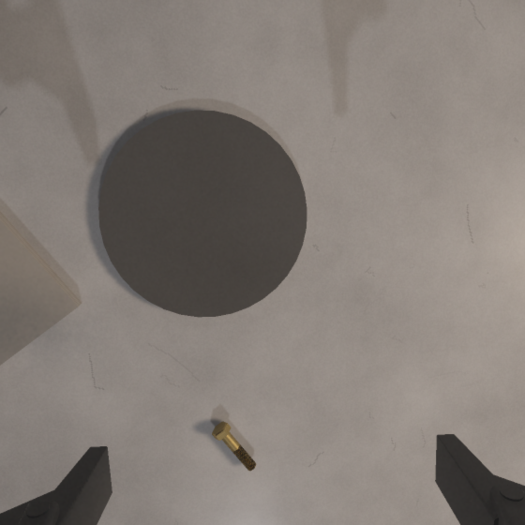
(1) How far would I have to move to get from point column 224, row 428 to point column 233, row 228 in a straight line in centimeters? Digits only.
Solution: 9
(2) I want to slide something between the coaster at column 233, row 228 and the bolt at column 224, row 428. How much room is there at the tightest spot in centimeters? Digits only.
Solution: 5
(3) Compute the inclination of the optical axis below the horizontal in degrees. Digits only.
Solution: 77
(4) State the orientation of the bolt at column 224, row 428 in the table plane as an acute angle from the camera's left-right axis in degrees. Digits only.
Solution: 54
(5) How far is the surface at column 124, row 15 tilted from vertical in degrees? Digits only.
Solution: 90
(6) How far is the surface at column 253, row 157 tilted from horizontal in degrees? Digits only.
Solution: 0
